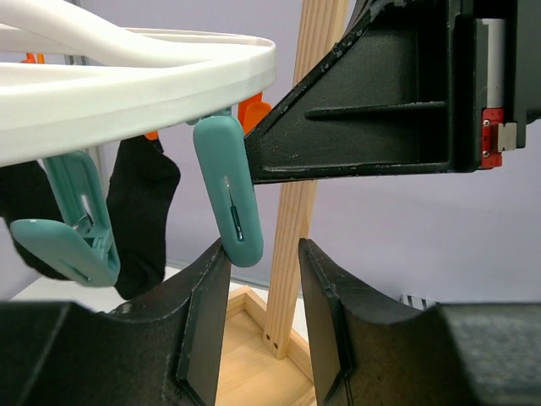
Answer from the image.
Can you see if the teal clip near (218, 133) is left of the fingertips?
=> Yes.
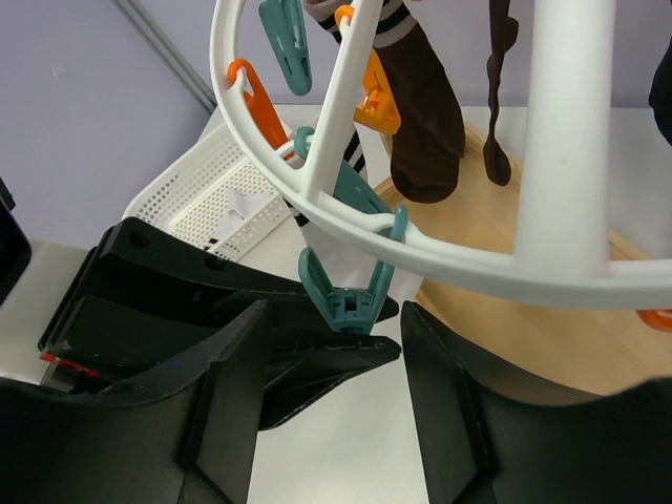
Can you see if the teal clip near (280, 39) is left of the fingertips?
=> Yes.
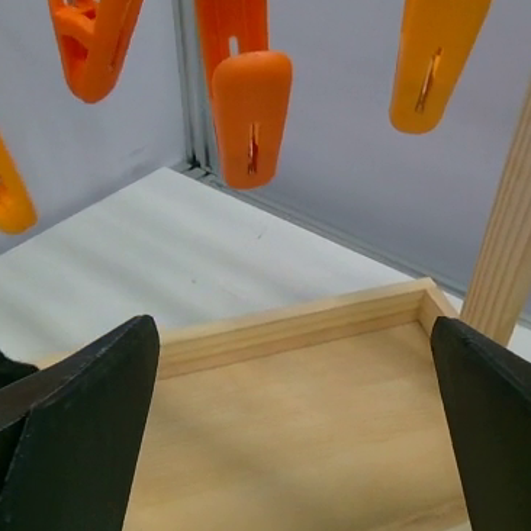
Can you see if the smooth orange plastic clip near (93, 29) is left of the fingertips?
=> Yes.
